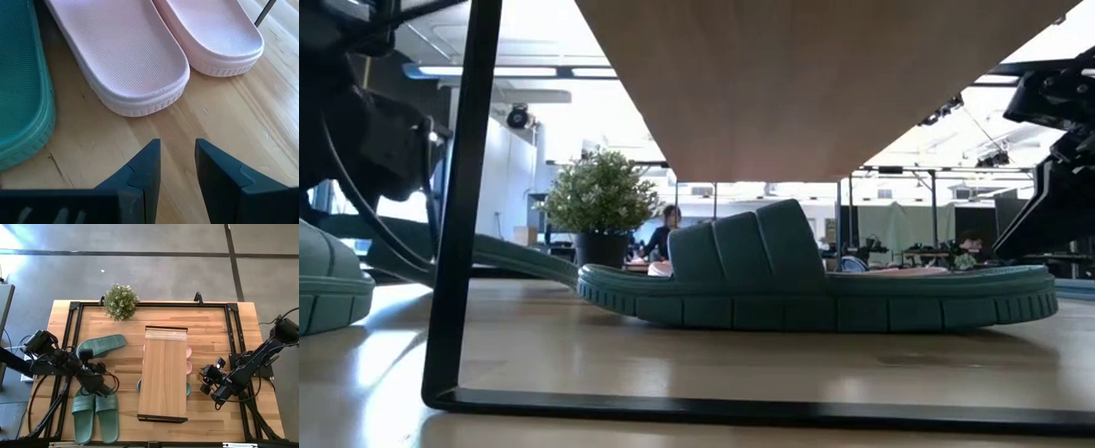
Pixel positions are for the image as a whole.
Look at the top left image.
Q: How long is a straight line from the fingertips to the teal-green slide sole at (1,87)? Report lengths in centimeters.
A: 12.3 centimeters.
